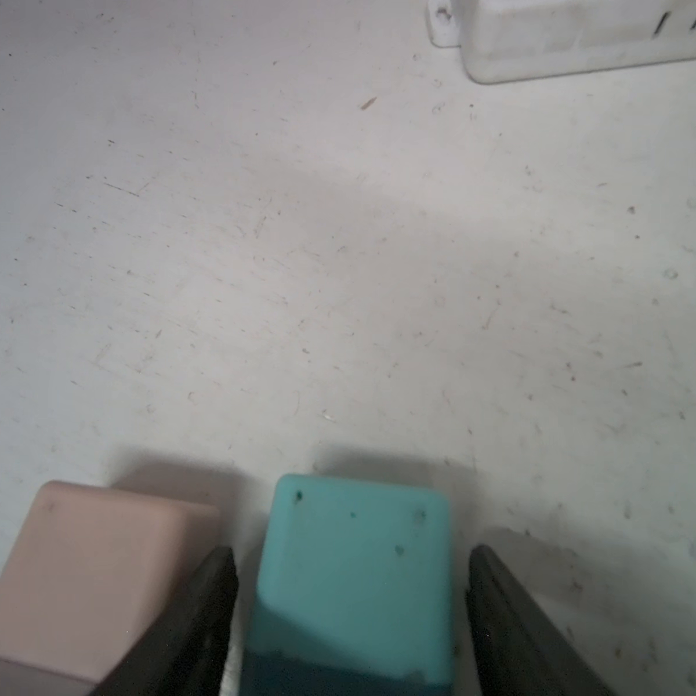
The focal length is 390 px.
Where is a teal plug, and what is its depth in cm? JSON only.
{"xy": [351, 579], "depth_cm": 7.6}
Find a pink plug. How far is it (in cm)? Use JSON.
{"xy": [99, 573], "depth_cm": 8.5}
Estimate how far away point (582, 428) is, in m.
0.110
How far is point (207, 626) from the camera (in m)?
0.077
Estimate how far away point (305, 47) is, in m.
0.179
